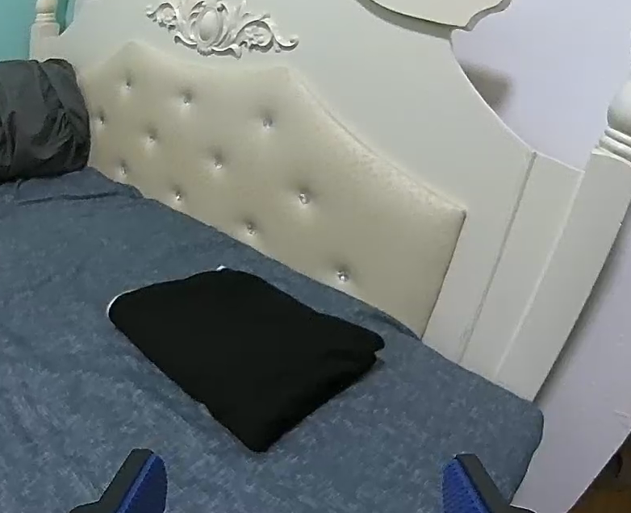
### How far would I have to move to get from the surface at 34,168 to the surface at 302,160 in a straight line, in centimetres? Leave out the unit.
65.1

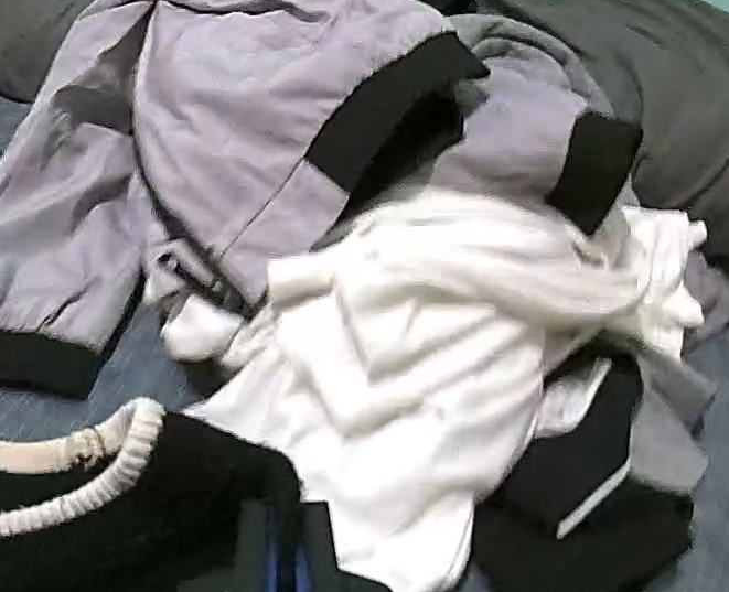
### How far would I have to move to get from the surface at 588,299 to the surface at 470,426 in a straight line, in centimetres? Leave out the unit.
9.4

